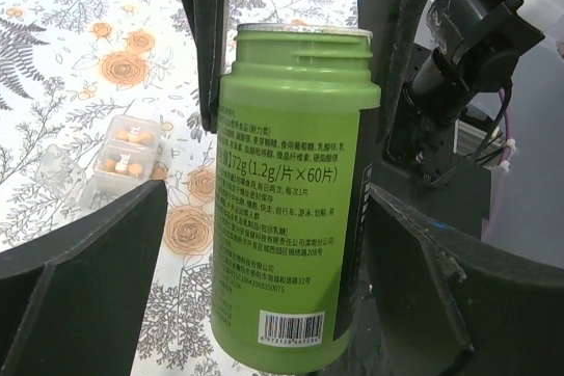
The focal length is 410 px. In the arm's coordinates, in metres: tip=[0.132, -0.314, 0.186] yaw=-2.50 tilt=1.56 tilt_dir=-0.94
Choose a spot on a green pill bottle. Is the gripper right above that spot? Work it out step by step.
Green pill bottle: at (299, 98)
Going straight down, the gripper lands at: (261, 192)
Gap right in the image ≈ -0.004 m
Gap up in the image ≈ -0.007 m (as if seen from straight overhead; perspective puts the point's pixel above the landing spot)
Image right, in the arm's axes = (cos(yaw), sin(yaw)) = (cos(-2.50), sin(-2.50)) = (-0.801, -0.598)
Image up, in the arm's axes = (-sin(yaw), cos(yaw)) = (0.598, -0.801)
Move = gap right × image right + gap up × image up = -0.004 × (-0.801, -0.598) + (-0.007) × (0.598, -0.801) = (-0.001, 0.008) m
Goal = tip + move = (0.132, -0.314) + (-0.001, 0.008) = (0.131, -0.306) m
Distance to move = √((-0.001)² + 0.008²) = 0.008 m
Lined up (within 0.02 m)? 0.008 < 0.02, so yes
